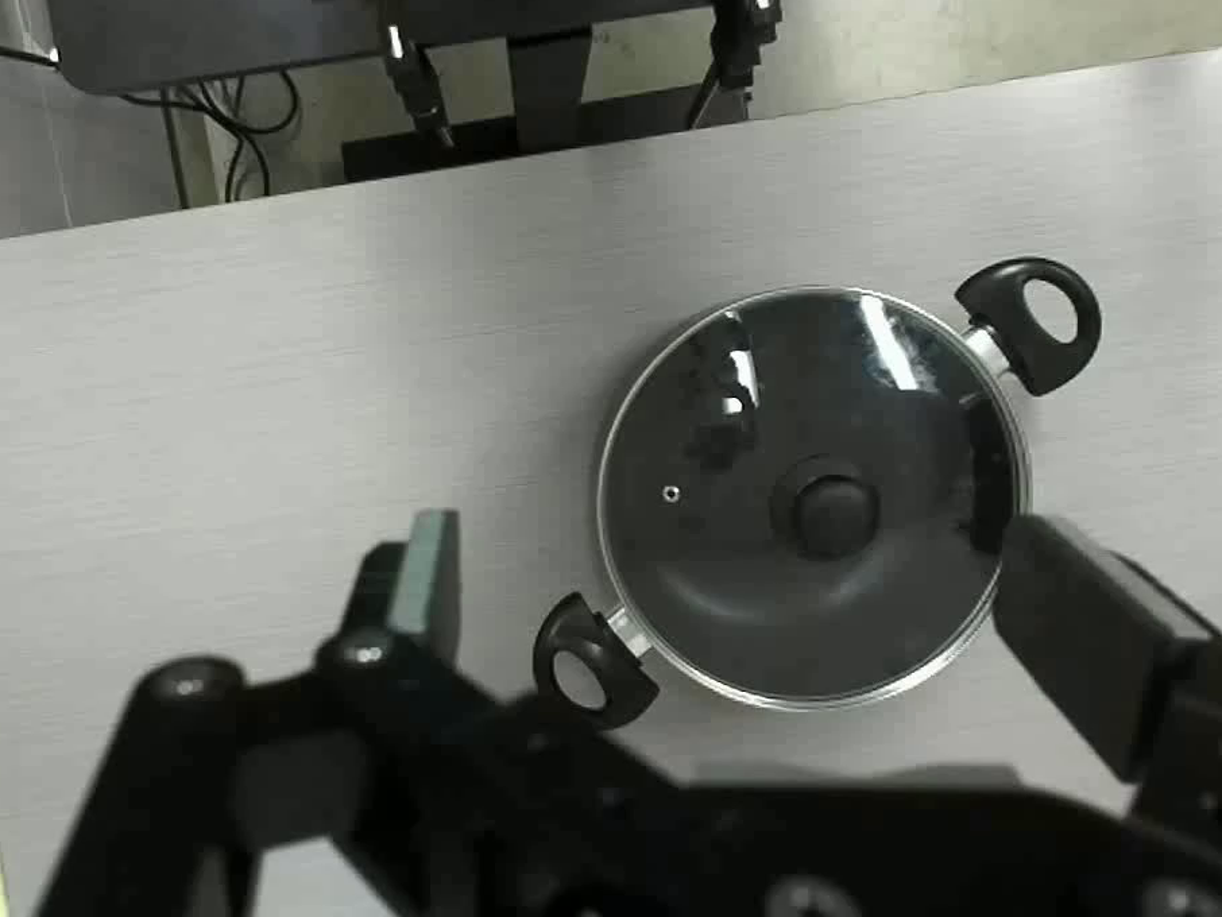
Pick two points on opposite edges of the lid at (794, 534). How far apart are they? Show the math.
Physical size ~ 25.0 cm
Edges: (742, 698), (871, 293)
Apparent size = sqrt((871 - 742)**2 + (698 - 293)**2) = 425 px
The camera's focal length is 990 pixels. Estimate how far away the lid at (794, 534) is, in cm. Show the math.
Depth = focal length * physical size / apparent size = 990 * 25.0 / 425 = 58.2 cm
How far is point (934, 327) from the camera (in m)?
0.545
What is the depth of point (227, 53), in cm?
63.2
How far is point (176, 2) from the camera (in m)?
0.625
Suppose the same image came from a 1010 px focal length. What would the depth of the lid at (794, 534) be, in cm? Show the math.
Depth = focal length * physical size / apparent size = 1010 * 25.0 / 425 = 59.4 cm
